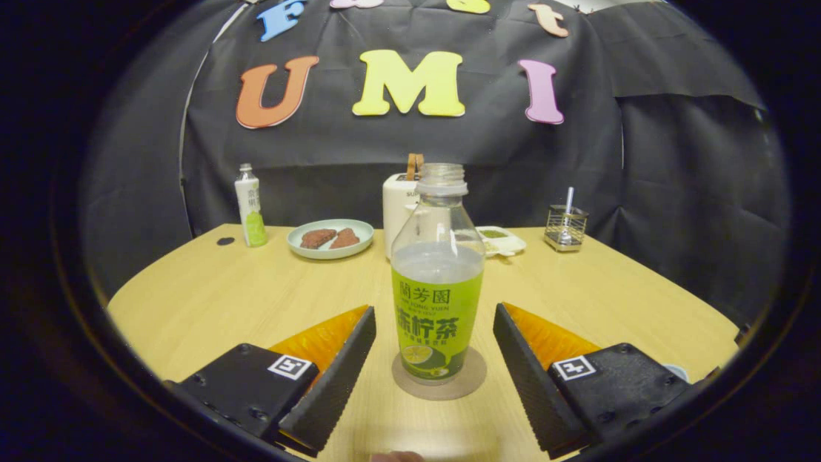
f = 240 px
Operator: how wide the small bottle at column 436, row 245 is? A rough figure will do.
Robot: approx. 5 centimeters
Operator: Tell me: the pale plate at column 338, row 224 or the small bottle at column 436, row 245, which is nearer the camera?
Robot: the small bottle
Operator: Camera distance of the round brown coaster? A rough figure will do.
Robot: approx. 17 centimeters
